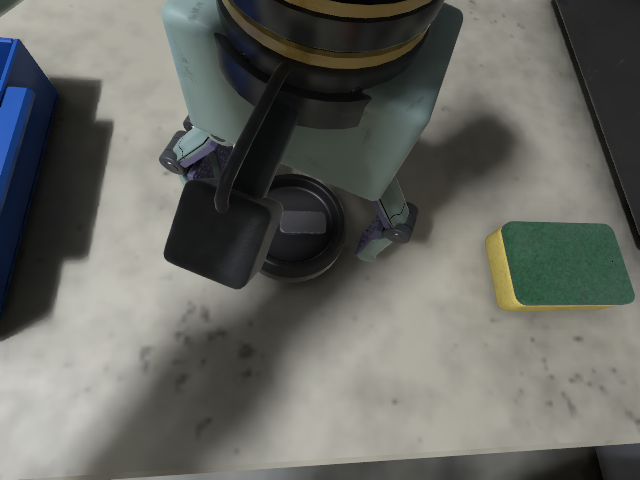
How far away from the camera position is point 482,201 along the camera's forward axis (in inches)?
12.92

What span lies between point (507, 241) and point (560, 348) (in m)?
0.10

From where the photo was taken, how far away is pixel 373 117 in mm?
109

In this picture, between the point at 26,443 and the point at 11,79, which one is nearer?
the point at 26,443

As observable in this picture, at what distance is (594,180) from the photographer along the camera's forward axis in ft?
1.16

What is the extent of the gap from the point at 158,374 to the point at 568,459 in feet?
4.29

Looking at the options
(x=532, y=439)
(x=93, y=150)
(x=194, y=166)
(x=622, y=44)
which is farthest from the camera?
(x=622, y=44)

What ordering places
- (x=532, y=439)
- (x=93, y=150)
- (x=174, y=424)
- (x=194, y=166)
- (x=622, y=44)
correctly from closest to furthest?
(x=194, y=166) < (x=174, y=424) < (x=532, y=439) < (x=93, y=150) < (x=622, y=44)

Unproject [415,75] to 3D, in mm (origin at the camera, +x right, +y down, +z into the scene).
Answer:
(28, -48, 108)

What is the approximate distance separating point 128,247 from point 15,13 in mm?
251

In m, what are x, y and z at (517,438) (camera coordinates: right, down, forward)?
(0.139, 0.140, 0.262)

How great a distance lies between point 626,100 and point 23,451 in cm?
52.9

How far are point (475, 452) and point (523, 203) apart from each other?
0.686 feet

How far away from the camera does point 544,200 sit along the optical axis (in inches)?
13.30

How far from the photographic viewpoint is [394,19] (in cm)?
8.5

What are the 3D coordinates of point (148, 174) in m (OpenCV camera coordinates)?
(-0.135, -0.052, 0.293)

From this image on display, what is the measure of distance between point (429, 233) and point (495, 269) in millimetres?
58

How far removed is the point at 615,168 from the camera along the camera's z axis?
363mm

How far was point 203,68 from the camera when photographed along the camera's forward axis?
11.8 cm

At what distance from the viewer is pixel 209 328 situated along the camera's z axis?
10.21 inches

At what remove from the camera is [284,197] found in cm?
27.9

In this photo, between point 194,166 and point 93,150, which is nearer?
point 194,166
